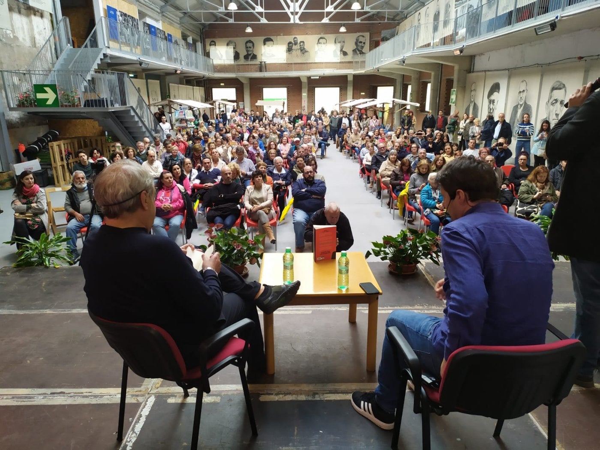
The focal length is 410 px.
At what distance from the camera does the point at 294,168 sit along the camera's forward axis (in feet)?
25.1

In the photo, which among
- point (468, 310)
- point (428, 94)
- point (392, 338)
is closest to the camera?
point (468, 310)

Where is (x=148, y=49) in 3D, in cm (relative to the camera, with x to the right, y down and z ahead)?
(-550, -641, 1510)

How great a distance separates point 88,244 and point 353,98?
98.2 feet

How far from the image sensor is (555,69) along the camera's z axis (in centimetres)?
1021

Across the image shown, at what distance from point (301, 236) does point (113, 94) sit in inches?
326

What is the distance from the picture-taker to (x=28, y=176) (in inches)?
205

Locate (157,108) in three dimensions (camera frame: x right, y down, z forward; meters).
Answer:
(-6.87, -5.61, 19.98)

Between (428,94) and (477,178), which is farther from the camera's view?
(428,94)

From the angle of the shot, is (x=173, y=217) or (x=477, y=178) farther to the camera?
(x=173, y=217)

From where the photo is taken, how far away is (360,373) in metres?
2.57

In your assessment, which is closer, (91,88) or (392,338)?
(392,338)

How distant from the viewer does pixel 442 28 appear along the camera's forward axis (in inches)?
667

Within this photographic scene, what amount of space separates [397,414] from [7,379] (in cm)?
231

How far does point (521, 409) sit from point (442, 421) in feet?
2.30

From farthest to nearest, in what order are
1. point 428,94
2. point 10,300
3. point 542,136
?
point 428,94, point 542,136, point 10,300

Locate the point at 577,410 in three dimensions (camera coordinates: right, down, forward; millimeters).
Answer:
(1467, 984, 2195)

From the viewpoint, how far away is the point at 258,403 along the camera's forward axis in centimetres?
231

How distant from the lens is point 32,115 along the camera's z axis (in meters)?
11.1

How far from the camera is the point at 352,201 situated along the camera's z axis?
8383mm

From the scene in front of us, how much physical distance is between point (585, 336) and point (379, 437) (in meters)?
1.27

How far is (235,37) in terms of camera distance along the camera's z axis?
92.0 ft

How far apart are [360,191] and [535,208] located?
13.3ft
